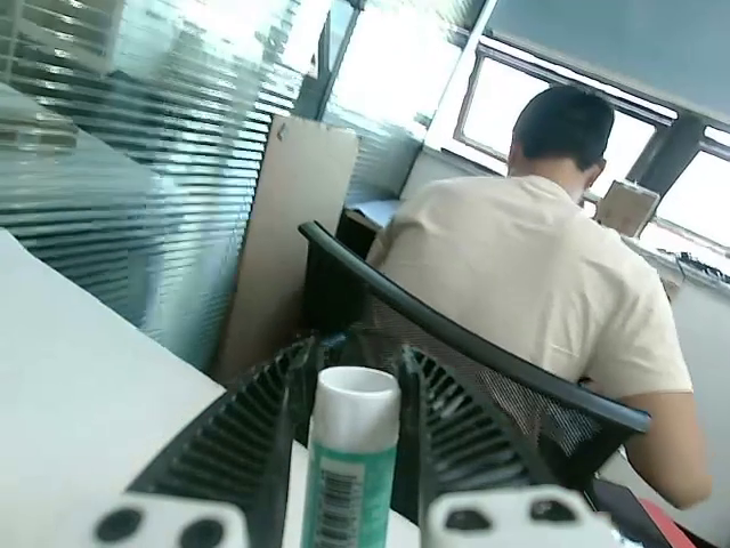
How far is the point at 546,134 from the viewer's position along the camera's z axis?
88.3 cm

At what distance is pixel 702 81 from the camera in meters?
1.739

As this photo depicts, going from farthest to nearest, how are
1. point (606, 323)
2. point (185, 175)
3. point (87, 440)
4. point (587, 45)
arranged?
point (587, 45) → point (185, 175) → point (606, 323) → point (87, 440)

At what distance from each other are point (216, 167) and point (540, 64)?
1357 mm

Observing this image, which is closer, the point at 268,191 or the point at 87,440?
the point at 87,440

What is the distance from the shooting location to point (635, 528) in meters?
1.405

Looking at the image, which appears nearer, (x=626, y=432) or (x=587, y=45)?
(x=626, y=432)

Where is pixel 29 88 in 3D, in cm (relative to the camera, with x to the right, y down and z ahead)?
(-48.2, -25.8, 71.3)

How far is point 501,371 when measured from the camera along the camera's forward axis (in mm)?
575

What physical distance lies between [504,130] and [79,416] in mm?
1856

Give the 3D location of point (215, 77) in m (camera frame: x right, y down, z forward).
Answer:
(-0.299, -0.365, 0.956)

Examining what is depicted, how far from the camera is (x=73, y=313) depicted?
0.617m

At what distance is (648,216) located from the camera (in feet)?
6.446

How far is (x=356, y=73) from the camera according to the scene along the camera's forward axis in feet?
4.316

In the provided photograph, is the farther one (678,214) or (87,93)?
(678,214)

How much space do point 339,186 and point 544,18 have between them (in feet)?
3.491

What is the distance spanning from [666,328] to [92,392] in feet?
2.398

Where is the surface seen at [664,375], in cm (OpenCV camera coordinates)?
(39.6, 13.8, 71.0)

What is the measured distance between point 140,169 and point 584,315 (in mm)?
780

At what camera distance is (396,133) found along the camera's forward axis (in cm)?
167.6

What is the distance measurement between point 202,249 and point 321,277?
0.522 metres

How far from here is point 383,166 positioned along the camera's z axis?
1727mm

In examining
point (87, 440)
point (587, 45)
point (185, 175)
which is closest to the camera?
point (87, 440)
